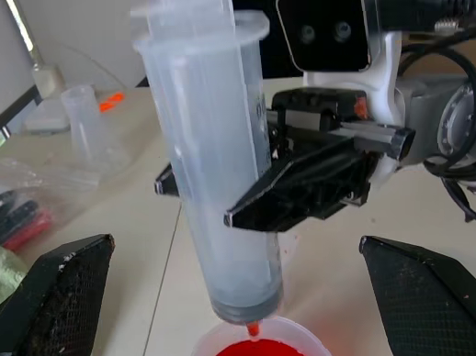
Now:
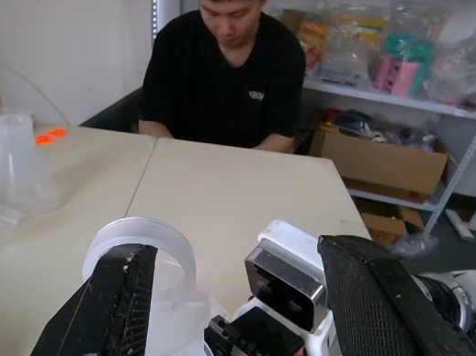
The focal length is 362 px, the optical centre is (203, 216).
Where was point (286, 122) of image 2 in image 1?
hidden
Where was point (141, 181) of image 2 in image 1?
hidden
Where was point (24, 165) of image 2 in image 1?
[94, 132]
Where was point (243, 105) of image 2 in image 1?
hidden
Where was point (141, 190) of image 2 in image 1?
hidden
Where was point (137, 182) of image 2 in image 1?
hidden
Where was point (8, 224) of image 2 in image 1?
[91, 186]
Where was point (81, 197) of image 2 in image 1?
[149, 153]
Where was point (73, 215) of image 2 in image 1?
[144, 170]
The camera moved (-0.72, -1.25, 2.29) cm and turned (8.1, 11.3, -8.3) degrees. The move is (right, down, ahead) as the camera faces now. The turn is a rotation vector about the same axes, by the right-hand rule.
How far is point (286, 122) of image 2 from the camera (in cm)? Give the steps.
Match in image 1: hidden, so can't triangulate
Estimated depth ≈ 110.0 cm
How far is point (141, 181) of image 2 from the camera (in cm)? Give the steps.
Match in image 1: hidden, so can't triangulate
Estimated depth ≈ 64.7 cm
